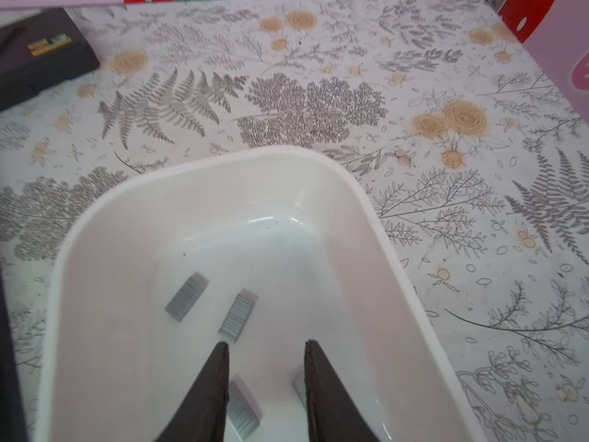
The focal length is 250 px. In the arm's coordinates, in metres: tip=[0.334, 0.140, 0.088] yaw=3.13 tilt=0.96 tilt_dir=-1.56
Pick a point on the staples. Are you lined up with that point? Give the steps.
Staples: at (187, 296)
Going straight down, the gripper lands at: (266, 356)
Gap right in the image ≈ -0.053 m
Gap up in the image ≈ 0.034 m
Image right, in the arm's axes = (cos(yaw), sin(yaw)) = (cos(3.13), sin(3.13)) = (-1.000, 0.012)
Image up, in the arm's axes = (-sin(yaw), cos(yaw)) = (-0.012, -1.000)
Move = gap right · image right + gap up · image up = -0.053 · (-1.000, 0.012) + 0.034 · (-0.012, -1.000) = (0.053, -0.035) m
Goal = tip + move = (0.334, 0.140) + (0.053, -0.035) = (0.387, 0.105) m
Distance to move = √(0.053² + (-0.035)²) = 0.064 m
Lined up (within 0.02 m)? 0.064 ≥ 0.02, so no
